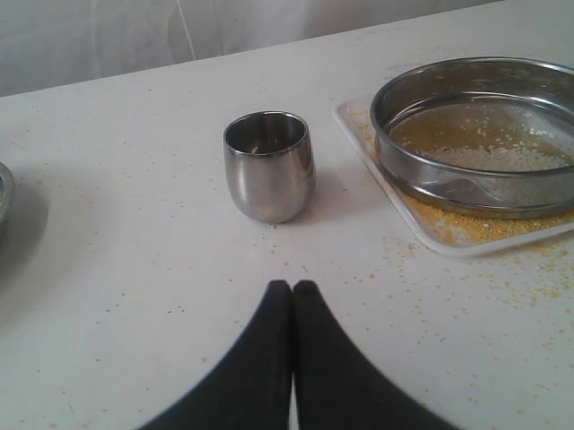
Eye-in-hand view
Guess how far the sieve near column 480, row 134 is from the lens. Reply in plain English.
Maybe 0.441 m.
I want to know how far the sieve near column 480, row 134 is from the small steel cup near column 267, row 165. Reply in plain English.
About 0.241 m apart.
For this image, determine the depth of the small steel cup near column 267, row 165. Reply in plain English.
Close to 0.321 m.
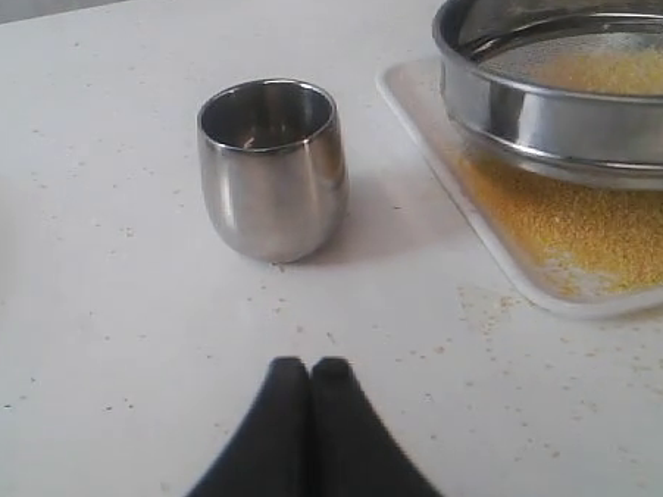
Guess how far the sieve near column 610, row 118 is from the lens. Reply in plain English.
Maybe 0.308 m.
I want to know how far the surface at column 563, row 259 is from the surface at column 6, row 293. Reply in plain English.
About 0.279 m apart.
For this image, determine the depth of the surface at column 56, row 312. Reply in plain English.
Close to 0.352 m.
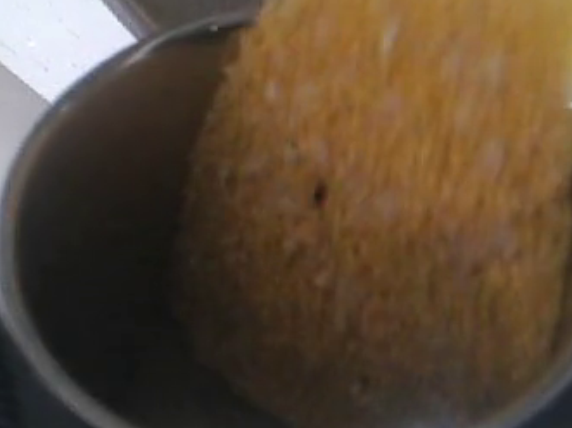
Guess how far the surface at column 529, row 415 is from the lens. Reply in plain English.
Maybe 0.078 m.
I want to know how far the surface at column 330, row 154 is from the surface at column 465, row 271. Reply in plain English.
About 0.022 m apart.
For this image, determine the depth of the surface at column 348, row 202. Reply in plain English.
Close to 0.110 m.
